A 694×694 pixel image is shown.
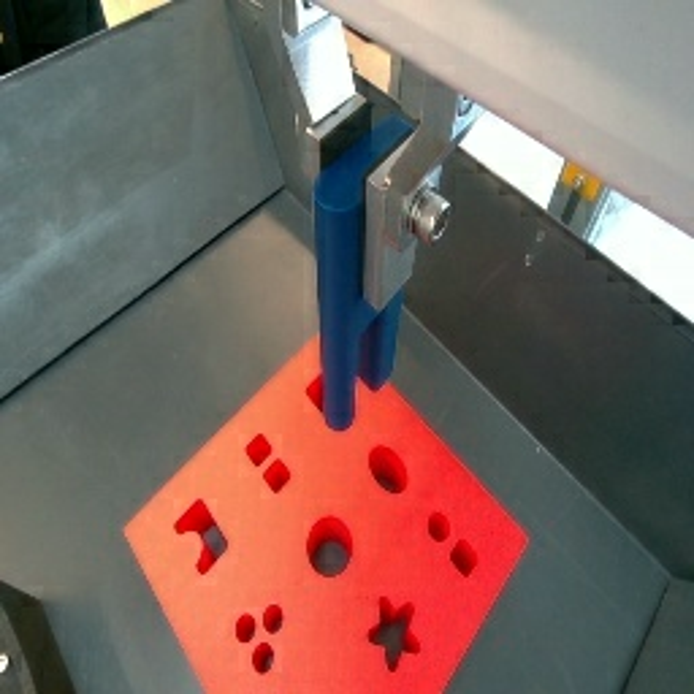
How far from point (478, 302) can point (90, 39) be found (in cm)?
42.7

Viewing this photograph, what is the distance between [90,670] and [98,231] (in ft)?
1.03

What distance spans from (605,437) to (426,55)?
1.269 ft

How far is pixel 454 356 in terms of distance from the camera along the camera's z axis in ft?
1.53

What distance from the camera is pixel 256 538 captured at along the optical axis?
1.081 ft

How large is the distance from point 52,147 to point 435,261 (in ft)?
1.28

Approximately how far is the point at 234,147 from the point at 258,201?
2.37 inches

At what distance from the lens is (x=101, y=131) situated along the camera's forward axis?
0.43 meters

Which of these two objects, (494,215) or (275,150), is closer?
(494,215)

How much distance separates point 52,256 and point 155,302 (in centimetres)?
10.6

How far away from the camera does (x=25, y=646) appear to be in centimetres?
29.5

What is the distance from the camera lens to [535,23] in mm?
62

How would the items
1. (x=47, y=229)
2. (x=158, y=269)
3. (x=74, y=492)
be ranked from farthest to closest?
(x=158, y=269)
(x=47, y=229)
(x=74, y=492)

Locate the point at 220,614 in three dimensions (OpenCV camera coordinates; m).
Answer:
(-0.086, 0.146, 0.306)

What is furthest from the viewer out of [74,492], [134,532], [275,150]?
[275,150]

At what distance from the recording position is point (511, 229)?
0.38 m

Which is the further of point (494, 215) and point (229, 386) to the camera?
point (229, 386)

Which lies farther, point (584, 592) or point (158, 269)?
point (158, 269)

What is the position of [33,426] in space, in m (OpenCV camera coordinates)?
(-0.307, 0.061, 0.421)

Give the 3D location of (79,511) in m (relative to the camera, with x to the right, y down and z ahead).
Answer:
(-0.239, 0.114, 0.386)

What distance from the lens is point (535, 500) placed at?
15.65 inches

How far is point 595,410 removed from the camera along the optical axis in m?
0.37

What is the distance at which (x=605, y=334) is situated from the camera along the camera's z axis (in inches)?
13.78
